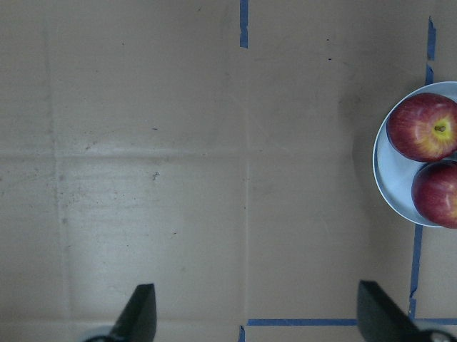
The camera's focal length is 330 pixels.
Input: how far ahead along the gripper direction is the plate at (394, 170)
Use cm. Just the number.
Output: 27.2
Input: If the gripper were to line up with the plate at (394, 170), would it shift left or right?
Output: right
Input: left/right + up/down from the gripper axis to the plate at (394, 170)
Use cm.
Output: 19.7 to the right; 3.2 up
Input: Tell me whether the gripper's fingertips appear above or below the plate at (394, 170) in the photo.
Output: below
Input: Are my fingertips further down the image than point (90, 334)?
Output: no
